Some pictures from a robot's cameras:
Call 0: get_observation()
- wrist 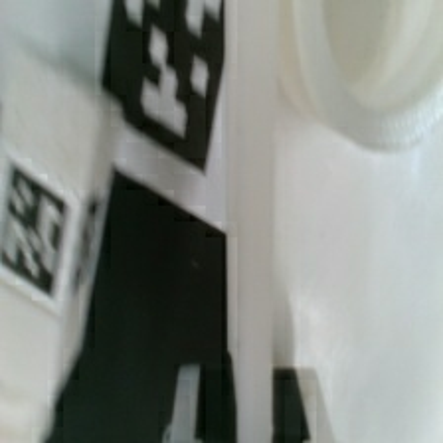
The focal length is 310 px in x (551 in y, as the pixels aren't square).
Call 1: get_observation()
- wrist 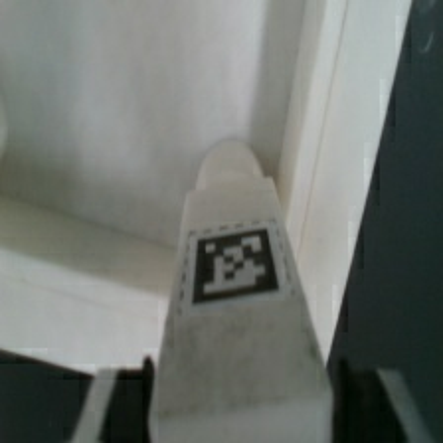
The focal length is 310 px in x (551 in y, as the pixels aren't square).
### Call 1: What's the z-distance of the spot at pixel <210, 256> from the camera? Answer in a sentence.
The spot at pixel <210, 256> sits about 8.4 centimetres away.

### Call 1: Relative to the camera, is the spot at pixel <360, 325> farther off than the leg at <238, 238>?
yes

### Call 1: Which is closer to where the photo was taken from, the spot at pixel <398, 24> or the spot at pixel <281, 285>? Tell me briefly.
The spot at pixel <281, 285>, it seems.

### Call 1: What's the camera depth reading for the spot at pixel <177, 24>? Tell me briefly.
Roughly 12.4 centimetres from the viewpoint.

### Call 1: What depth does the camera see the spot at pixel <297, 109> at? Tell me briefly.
Depth: 11.7 centimetres.

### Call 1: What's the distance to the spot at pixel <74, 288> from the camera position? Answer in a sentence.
I'd estimate 11.9 centimetres.

